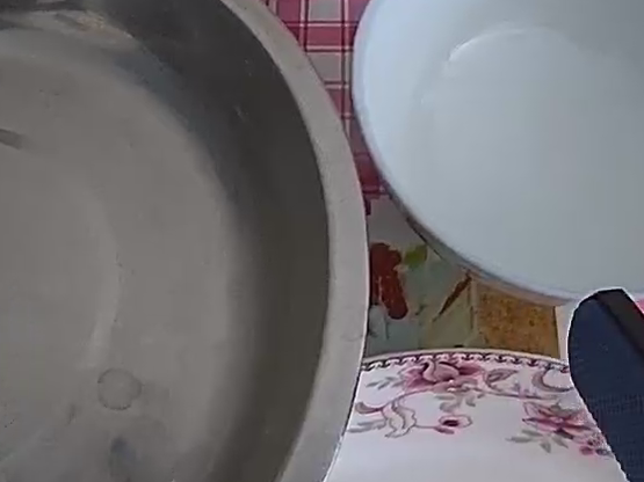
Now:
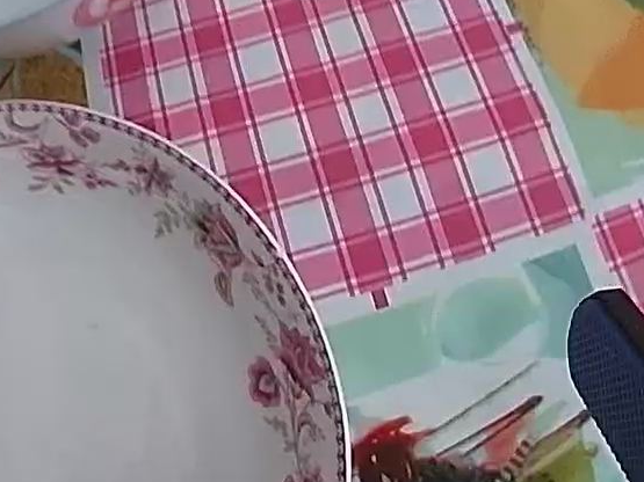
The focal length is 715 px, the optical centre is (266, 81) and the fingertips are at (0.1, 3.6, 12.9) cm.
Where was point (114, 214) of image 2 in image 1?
out of view
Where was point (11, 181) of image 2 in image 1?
[493, 428]
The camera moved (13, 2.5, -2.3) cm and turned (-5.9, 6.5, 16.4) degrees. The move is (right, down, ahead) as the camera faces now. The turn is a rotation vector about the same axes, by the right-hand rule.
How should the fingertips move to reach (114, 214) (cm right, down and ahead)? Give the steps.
In image 1: out of view, so can't triangulate
Depth by eye ≈ 18.6 cm
Right of the camera ≈ -4.1 cm
Down from the camera ≈ 3.6 cm
Offset = (right, down, depth) - fingertips = (-4.1, 3.6, 18.6) - (0.1, 3.6, 12.9) = (-4.2, 0.0, 5.7) cm
Between the fingers? no
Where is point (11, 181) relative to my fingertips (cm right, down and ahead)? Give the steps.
In image 1: (493, 428)
Lens distortion: too large to triangulate
Depth by eye ≈ 19.2 cm
Right of the camera ≈ -7.2 cm
Down from the camera ≈ 2.8 cm
Offset = (right, down, depth) - fingertips = (-7.2, 2.8, 19.2) - (0.1, 3.6, 12.9) = (-7.3, -0.8, 6.3) cm
Between the fingers? no
